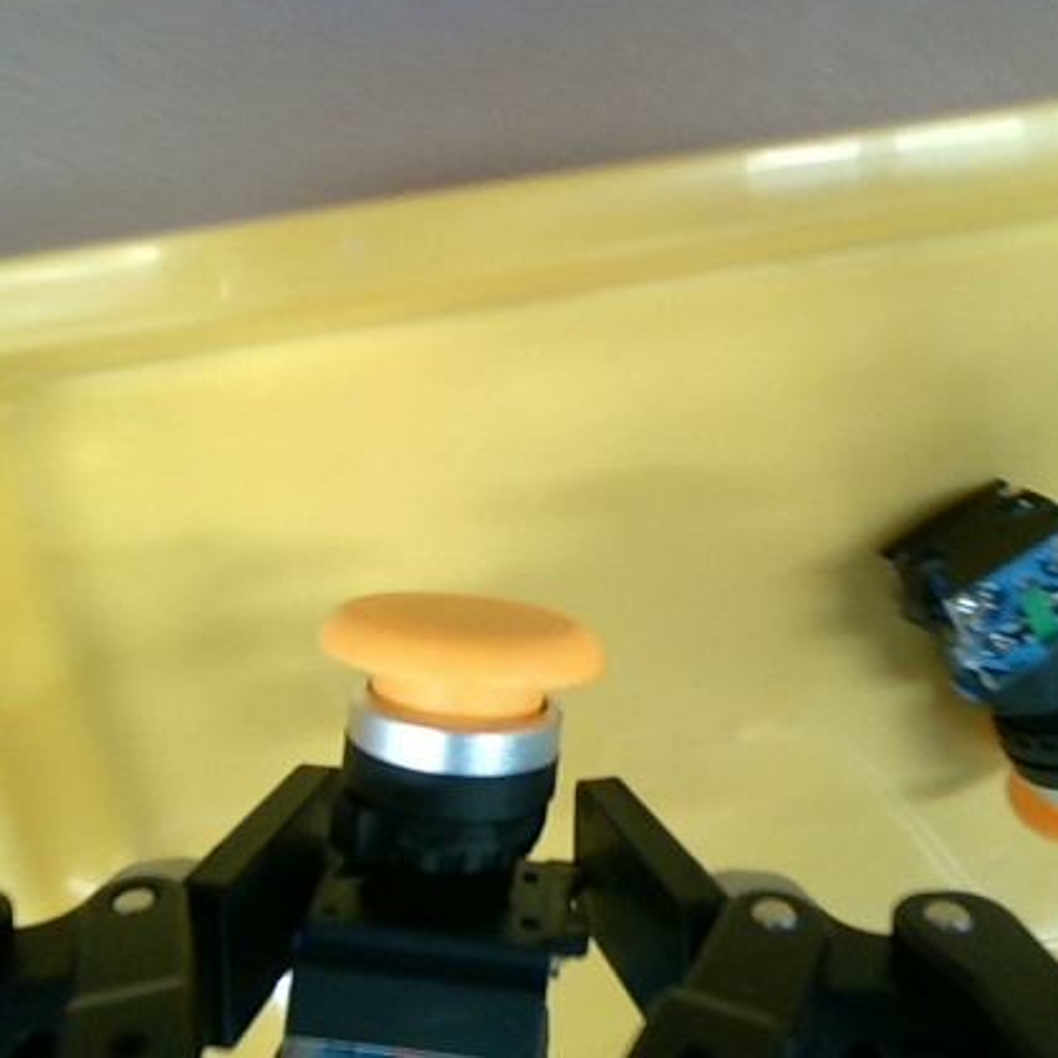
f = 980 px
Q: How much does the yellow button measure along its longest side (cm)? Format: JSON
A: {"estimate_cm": 3.9}
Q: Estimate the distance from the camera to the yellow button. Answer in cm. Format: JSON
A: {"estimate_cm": 13.0}
